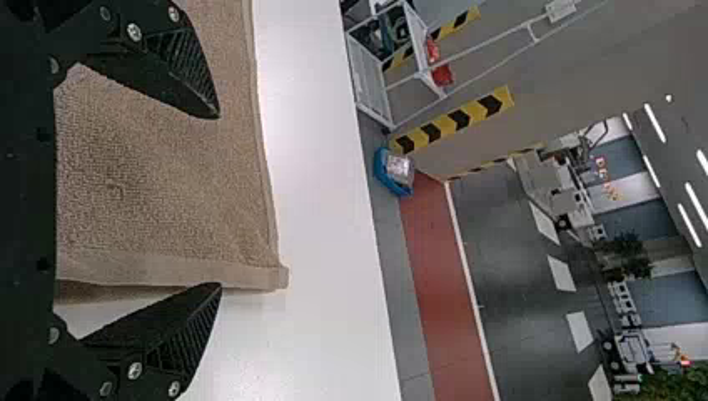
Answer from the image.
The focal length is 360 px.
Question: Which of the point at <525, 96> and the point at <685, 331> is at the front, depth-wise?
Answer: the point at <525, 96>

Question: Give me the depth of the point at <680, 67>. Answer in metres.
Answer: 1.92 m

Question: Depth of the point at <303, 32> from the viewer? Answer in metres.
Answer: 0.44 m

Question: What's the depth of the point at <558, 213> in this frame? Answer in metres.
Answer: 7.60 m

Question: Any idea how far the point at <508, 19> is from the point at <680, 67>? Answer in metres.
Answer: 0.93 m

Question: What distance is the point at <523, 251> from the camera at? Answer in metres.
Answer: 4.64 m

